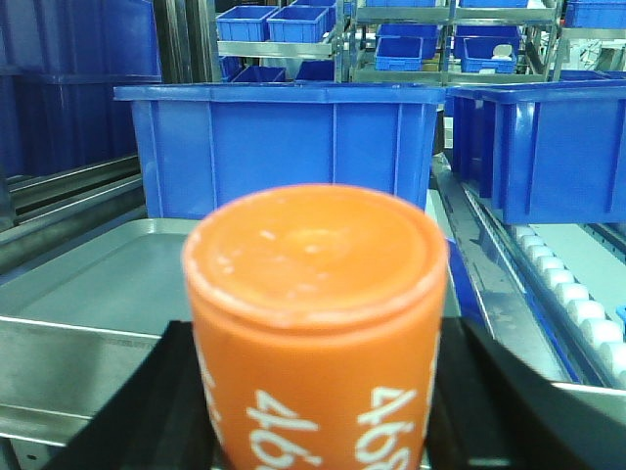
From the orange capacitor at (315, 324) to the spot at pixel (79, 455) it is 5.1 centimetres.
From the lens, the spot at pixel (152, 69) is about 102.5 centimetres away.
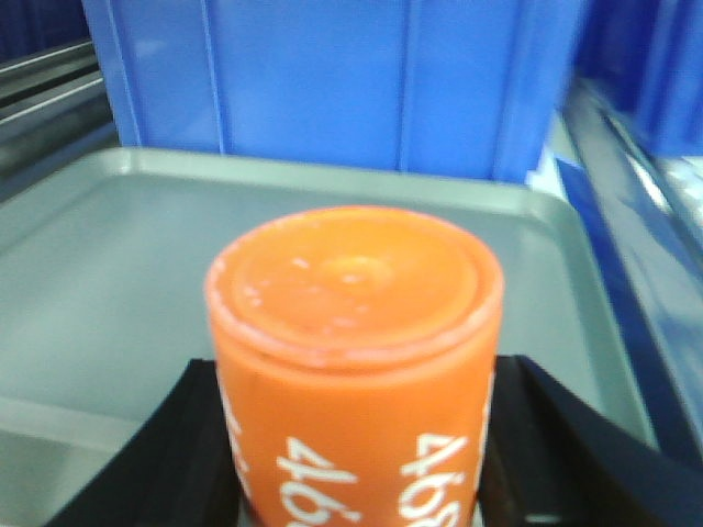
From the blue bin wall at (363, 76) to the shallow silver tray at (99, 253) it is 20.6 centimetres.
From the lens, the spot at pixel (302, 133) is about 40.4 centimetres away.
